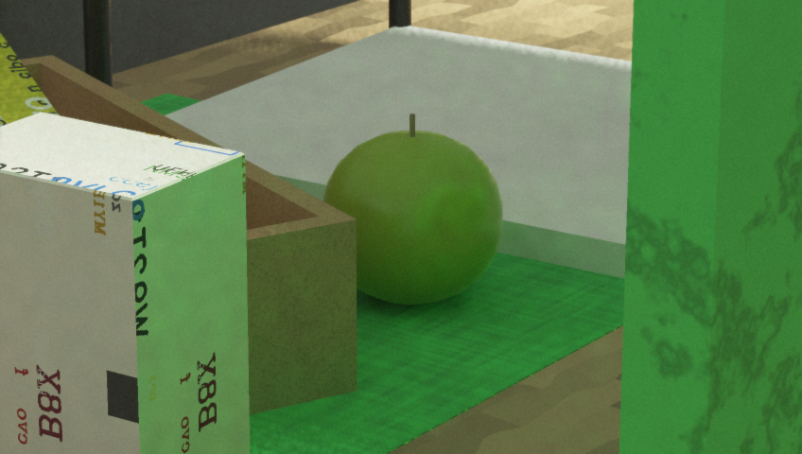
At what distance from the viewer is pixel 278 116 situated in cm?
143.9

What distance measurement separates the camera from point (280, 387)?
3.586ft

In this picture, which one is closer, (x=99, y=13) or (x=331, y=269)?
(x=331, y=269)

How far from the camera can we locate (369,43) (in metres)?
1.585

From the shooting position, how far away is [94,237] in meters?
0.871

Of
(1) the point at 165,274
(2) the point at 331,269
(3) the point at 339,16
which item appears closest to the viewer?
(1) the point at 165,274

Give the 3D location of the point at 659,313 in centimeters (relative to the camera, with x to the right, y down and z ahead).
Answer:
(5.0, 1.7, 52.3)

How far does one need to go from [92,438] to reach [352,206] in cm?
30.5

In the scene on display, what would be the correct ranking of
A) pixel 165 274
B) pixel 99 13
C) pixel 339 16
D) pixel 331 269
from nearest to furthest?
1. pixel 165 274
2. pixel 331 269
3. pixel 99 13
4. pixel 339 16

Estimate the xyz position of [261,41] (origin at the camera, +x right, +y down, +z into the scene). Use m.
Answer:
(-0.086, -0.115, 1.658)

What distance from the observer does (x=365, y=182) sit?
3.864 feet

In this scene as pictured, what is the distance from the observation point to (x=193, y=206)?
2.908ft

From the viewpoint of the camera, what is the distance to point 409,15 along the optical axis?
1.623 metres

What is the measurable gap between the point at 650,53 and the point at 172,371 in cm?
41.1

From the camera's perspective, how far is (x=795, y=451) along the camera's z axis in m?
0.556

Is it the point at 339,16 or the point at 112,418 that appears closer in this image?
the point at 112,418

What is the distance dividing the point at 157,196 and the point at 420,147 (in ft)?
1.086

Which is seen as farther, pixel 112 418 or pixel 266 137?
pixel 266 137

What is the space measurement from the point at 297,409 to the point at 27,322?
218mm

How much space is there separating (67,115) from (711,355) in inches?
32.10

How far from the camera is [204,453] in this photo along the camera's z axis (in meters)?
0.918

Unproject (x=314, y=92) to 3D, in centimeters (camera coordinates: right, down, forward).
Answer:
(-4.8, -7.5, 148.5)

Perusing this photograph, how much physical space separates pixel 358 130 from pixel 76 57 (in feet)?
1.658
